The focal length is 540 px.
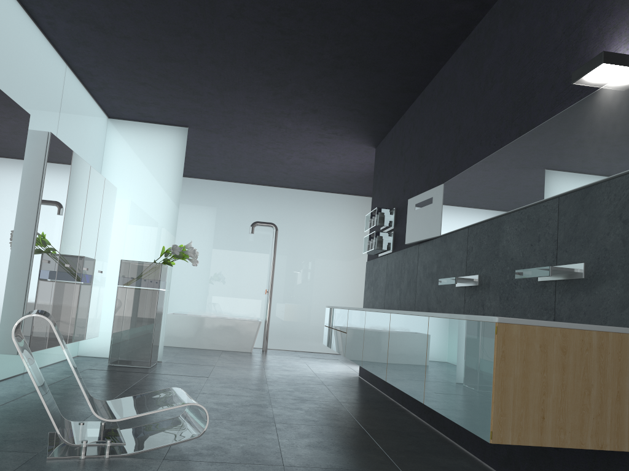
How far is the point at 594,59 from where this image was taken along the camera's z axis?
2832mm

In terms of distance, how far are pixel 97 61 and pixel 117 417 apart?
4750 millimetres

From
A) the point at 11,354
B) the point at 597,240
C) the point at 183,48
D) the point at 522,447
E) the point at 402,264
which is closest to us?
the point at 597,240

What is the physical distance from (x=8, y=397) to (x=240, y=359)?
513 cm

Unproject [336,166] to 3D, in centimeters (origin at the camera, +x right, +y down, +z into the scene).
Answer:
(42, -157, 1056)

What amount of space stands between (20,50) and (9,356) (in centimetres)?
322

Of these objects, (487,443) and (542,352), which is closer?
(542,352)

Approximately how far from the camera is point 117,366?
7.58 meters

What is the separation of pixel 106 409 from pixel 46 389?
44 centimetres

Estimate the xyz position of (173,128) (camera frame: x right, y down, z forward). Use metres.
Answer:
(-2.28, -1.93, 8.83)

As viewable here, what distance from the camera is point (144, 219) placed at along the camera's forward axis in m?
8.63

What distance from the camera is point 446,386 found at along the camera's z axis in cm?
297

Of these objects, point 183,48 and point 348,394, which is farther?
point 348,394

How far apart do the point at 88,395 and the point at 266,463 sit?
1328 millimetres

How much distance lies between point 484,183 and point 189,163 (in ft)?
26.3

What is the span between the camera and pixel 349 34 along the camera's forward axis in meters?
5.45

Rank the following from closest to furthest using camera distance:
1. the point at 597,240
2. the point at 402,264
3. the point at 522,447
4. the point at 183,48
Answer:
the point at 597,240 → the point at 522,447 → the point at 183,48 → the point at 402,264

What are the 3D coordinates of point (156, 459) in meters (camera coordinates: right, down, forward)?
(-1.01, 1.37, 3.51)

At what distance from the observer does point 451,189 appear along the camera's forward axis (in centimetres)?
522

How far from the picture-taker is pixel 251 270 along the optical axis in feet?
41.2

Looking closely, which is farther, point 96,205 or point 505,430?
point 96,205

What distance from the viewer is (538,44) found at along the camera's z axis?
3.86 metres

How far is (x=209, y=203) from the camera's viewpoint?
1260 centimetres
